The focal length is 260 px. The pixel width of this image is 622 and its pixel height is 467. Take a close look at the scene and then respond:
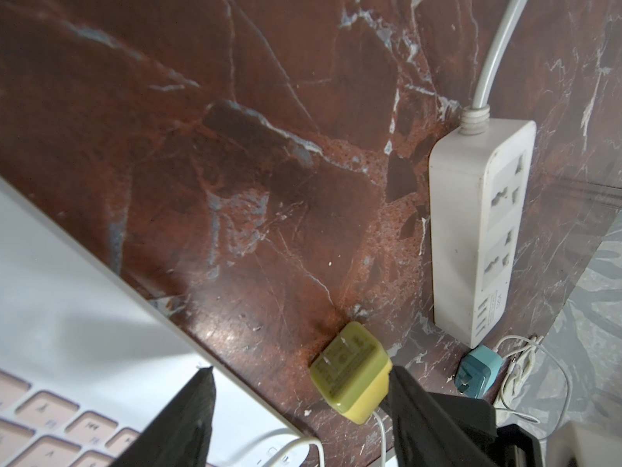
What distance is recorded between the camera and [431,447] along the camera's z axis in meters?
0.065

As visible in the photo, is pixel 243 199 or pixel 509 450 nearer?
pixel 243 199

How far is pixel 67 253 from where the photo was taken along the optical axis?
7.2cm

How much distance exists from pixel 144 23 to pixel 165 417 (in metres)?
0.100

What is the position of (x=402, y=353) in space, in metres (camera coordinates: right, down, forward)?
(0.075, 0.092, 0.218)

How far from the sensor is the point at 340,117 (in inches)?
4.38

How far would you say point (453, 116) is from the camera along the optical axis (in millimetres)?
153

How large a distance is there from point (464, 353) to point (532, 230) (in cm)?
14.8

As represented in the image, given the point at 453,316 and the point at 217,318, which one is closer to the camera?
the point at 217,318

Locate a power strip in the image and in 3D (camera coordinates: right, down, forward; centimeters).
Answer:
(458, 226), at (8.8, -0.4, 16.0)

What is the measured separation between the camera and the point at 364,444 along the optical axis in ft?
0.777

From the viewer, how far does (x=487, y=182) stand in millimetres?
135

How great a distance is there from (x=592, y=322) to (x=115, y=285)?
0.856m

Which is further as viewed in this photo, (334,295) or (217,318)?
(334,295)

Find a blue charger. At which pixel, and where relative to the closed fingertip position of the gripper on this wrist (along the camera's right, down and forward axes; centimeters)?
(479, 370), offset (18.7, 9.0, 19.8)

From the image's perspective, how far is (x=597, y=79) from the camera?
251 mm

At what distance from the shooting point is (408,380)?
8.5 centimetres

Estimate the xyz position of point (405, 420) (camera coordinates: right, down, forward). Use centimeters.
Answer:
(2.9, 5.3, 8.1)

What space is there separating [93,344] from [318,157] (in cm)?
10.3
